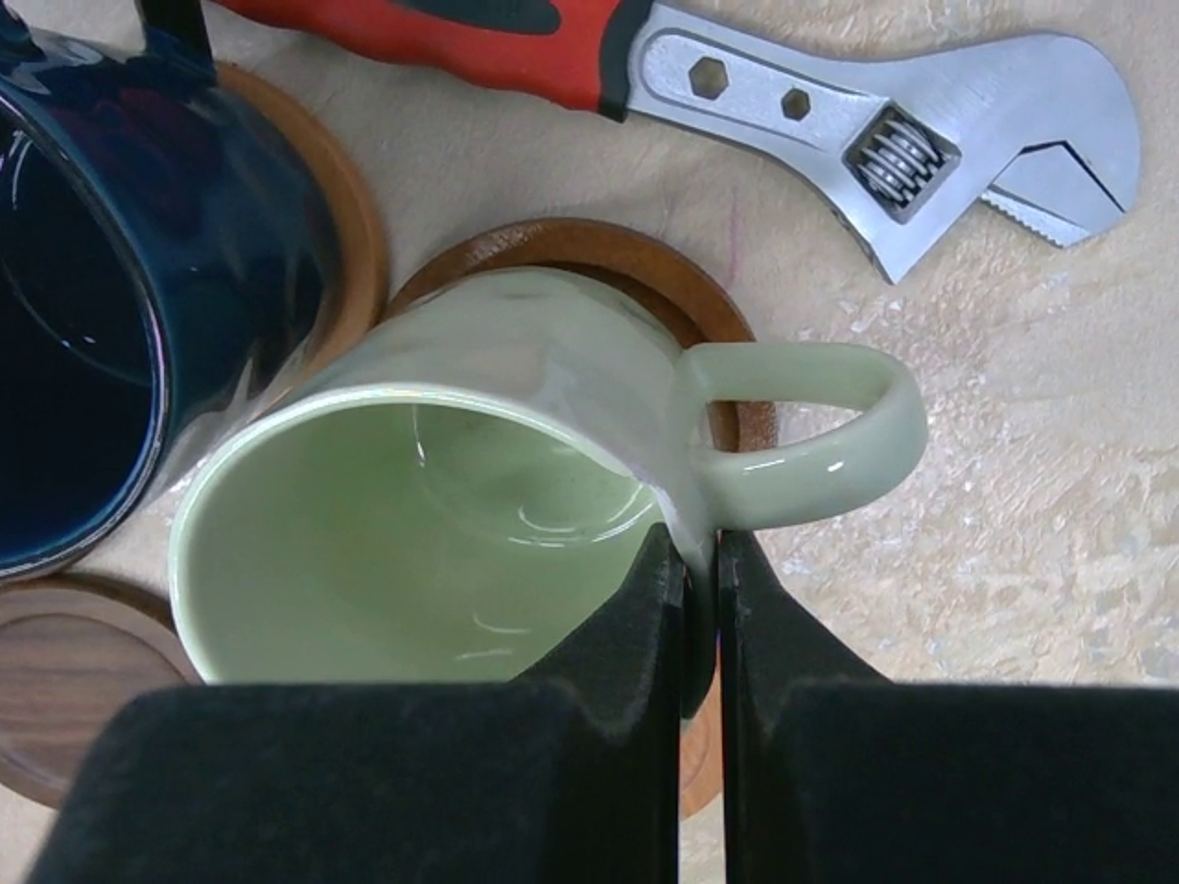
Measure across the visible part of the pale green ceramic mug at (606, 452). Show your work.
Physical size ≈ 12.2 cm
Edge pixels: (171, 547), (914, 385)
Size in pixels = sqrt((914 - 171)^2 + (547 - 385)^2) = 760 px
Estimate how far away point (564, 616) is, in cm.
17.8
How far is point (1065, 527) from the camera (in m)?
0.237
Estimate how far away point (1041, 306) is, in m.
0.213
